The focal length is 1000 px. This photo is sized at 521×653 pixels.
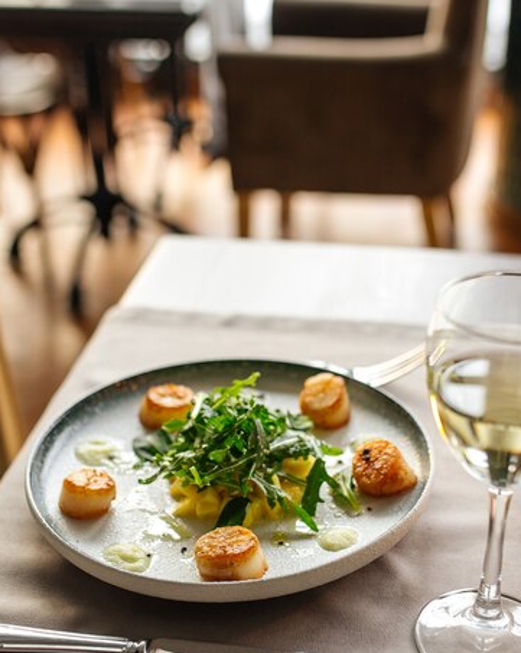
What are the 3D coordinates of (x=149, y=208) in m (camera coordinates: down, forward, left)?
(-0.41, 3.50, 0.38)

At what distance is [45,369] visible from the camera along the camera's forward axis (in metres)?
2.52

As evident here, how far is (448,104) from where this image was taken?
255cm

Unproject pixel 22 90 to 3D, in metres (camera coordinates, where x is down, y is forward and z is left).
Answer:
(-0.72, 3.12, 0.73)

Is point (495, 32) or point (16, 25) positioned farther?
point (495, 32)

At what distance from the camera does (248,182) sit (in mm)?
2745

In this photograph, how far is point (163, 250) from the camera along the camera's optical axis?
125cm

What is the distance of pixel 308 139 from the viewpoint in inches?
104

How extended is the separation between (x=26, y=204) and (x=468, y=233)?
154cm

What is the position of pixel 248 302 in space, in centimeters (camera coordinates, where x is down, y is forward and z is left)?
(-3, 110, 1)

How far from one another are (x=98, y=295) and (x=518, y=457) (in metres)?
2.41

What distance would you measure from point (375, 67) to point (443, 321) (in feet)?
6.71

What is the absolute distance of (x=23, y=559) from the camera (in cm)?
70

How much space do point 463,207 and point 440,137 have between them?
0.91 m

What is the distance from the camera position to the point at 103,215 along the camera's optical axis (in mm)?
3047

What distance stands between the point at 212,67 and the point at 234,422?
228 centimetres

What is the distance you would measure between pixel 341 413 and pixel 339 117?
1.88 meters

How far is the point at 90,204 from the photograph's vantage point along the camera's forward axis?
10.6 ft

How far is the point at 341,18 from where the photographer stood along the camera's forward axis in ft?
10.4

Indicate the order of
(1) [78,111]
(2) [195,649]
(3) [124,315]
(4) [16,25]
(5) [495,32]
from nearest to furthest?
1. (2) [195,649]
2. (3) [124,315]
3. (4) [16,25]
4. (1) [78,111]
5. (5) [495,32]

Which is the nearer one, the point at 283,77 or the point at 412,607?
the point at 412,607

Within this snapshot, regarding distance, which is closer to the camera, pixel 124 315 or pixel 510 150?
pixel 124 315

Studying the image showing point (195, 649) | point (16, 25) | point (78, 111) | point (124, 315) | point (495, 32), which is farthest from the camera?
point (495, 32)
